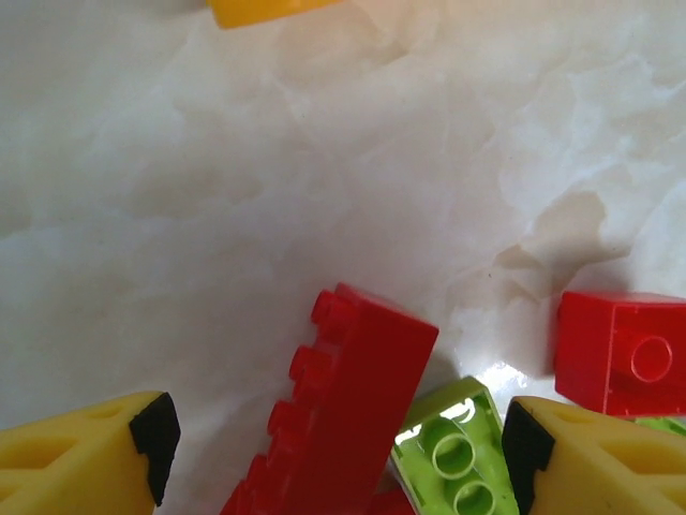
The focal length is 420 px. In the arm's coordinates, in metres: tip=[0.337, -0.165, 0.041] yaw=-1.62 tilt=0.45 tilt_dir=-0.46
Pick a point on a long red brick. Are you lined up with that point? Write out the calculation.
Long red brick: at (348, 408)
Going straight down, the gripper lands at: (339, 415)
Gap right in the picture ≈ 0.002 m
Gap up in the picture ≈ 0.002 m
Picture right, in the arm's axes = (cos(yaw), sin(yaw)) = (cos(-1.62), sin(-1.62)) = (-0.049, -0.999)
Picture up, in the arm's axes = (-sin(yaw), cos(yaw)) = (0.999, -0.049)
Move = gap right · picture right + gap up · picture up = 0.002 · (-0.049, -0.999) + 0.002 · (0.999, -0.049) = (0.002, -0.002) m
Goal = tip + move = (0.337, -0.165) + (0.002, -0.002) = (0.339, -0.167) m
Length of the move = √(0.002² + (-0.002)²) = 0.003 m
Lined up (within 0.02 m)? 0.003 < 0.02, so yes
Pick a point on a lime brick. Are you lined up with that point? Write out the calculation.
Lime brick: at (456, 450)
Going straight down, the gripper lands at: (339, 415)
Gap right in the picture ≈ 0.037 m
Gap up in the picture ≈ -0.020 m
Picture right, in the arm's axes = (cos(yaw), sin(yaw)) = (cos(-1.62), sin(-1.62)) = (-0.049, -0.999)
Picture up, in the arm's axes = (-sin(yaw), cos(yaw)) = (0.999, -0.049)
Move = gap right · picture right + gap up · picture up = 0.037 · (-0.049, -0.999) + (-0.020) · (0.999, -0.049) = (-0.022, -0.036) m
Goal = tip + move = (0.337, -0.165) + (-0.022, -0.036) = (0.315, -0.201) m
Length of the move = √((-0.022)² + (-0.036)²) = 0.042 m
Lined up (within 0.02 m)? 0.042 ≥ 0.02, so no
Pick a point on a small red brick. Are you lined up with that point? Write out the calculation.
Small red brick: at (621, 355)
Going straight down, the gripper lands at: (339, 415)
Gap right in the picture ≈ 0.080 m
Gap up in the picture ≈ 0.008 m
Picture right, in the arm's axes = (cos(yaw), sin(yaw)) = (cos(-1.62), sin(-1.62)) = (-0.049, -0.999)
Picture up, in the arm's axes = (-sin(yaw), cos(yaw)) = (0.999, -0.049)
Move = gap right · picture right + gap up · picture up = 0.080 · (-0.049, -0.999) + 0.008 · (0.999, -0.049) = (0.004, -0.080) m
Goal = tip + move = (0.337, -0.165) + (0.004, -0.080) = (0.341, -0.245) m
Length of the move = √(0.004² + (-0.080)²) = 0.080 m
Lined up (within 0.02 m)? 0.080 ≥ 0.02, so no
